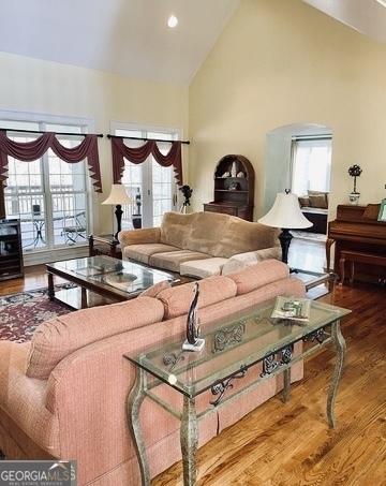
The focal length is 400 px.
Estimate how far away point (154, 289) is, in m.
2.12
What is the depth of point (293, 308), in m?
2.24
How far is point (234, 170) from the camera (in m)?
7.38
